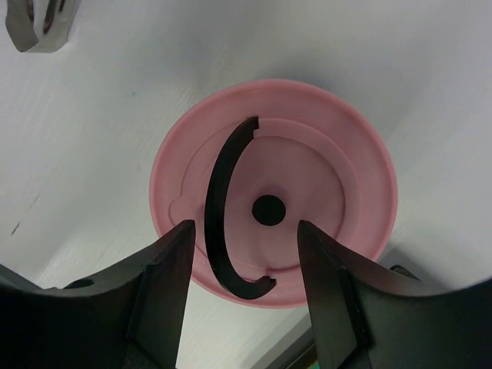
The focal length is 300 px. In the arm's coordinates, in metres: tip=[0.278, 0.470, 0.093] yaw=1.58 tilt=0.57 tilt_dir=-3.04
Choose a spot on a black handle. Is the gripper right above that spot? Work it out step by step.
Black handle: at (247, 290)
Spot straight below the gripper: (246, 223)
Error right in the image: about 0.002 m
Error up in the image: about -0.022 m
Image right, in the arm's axes = (cos(yaw), sin(yaw)) = (cos(1.58), sin(1.58)) = (-0.009, 1.000)
Image up, in the arm's axes = (-sin(yaw), cos(yaw)) = (-1.000, -0.009)
Move = error right * image right + error up * image up = 0.002 * (-0.009, 1.000) + (-0.022) * (-1.000, -0.009) = (0.022, 0.002) m
New position = tip + move = (0.278, 0.470) + (0.022, 0.002) = (0.300, 0.472) m
Length of the move = sqrt(0.022^2 + 0.002^2) = 0.022 m
Lined up (within 0.02 m)? 0.022 >= 0.02, so no
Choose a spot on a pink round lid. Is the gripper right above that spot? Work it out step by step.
Pink round lid: at (315, 155)
Spot straight below the gripper: (246, 223)
Error right in the image: about 0.032 m
Error up in the image: about 0.036 m
Image right, in the arm's axes = (cos(yaw), sin(yaw)) = (cos(1.58), sin(1.58)) = (-0.009, 1.000)
Image up, in the arm's axes = (-sin(yaw), cos(yaw)) = (-1.000, -0.009)
Move = error right * image right + error up * image up = 0.032 * (-0.009, 1.000) + 0.036 * (-1.000, -0.009) = (-0.036, 0.032) m
New position = tip + move = (0.278, 0.470) + (-0.036, 0.032) = (0.242, 0.502) m
Length of the move = sqrt((-0.036)^2 + 0.032^2) = 0.048 m
Lined up (within 0.02 m)? 0.048 >= 0.02, so no
